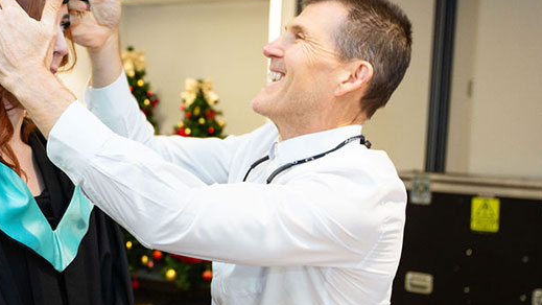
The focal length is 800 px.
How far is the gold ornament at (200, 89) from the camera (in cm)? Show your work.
Edge pixels: (180, 95), (218, 95)
Actual size: about 36.5 cm
Size in pixels = 218 - 180 = 38 px
Depth = focal length * actual size / size in pixels = 800 * 36.5 / 38 = 768.4 cm
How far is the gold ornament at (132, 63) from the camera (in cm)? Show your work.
Edge pixels: (131, 46), (131, 77)
Actual size: about 31.4 cm
Size in pixels = 77 - 46 = 31 px
Depth = focal length * actual size / size in pixels = 800 * 31.4 / 31 = 810.3 cm
